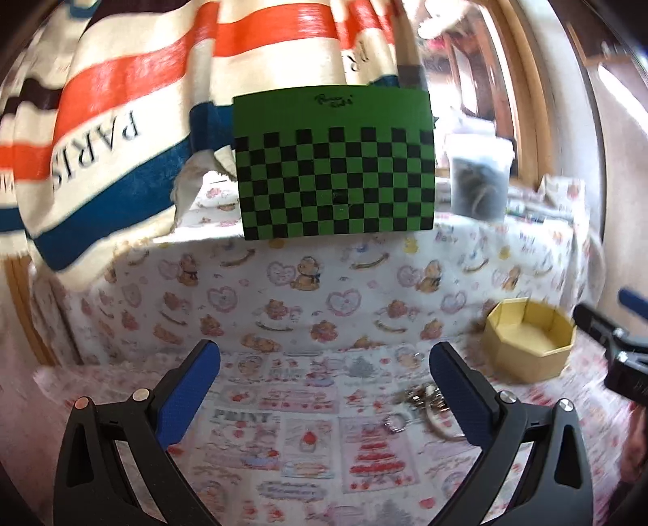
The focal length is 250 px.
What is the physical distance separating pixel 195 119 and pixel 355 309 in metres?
0.256

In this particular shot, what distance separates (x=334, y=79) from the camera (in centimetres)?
25.4

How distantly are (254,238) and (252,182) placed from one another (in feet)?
0.164

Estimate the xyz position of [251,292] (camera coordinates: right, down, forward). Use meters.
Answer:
(-0.074, 0.023, 0.252)

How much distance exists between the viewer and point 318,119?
0.570 ft

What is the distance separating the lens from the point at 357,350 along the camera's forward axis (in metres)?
0.273

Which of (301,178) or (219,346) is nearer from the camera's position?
(301,178)

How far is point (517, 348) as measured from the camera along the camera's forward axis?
0.183 metres

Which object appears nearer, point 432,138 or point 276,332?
point 432,138

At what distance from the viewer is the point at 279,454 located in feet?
0.487

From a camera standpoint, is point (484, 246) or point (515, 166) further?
point (515, 166)

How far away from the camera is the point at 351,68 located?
26.9 centimetres

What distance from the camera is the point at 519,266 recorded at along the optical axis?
0.812 ft

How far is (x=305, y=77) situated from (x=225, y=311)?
30.3 centimetres

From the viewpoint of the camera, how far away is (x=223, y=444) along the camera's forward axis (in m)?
0.152

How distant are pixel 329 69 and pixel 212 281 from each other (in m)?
0.301

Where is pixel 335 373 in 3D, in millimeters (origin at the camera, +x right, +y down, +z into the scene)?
(13, 106, 241)
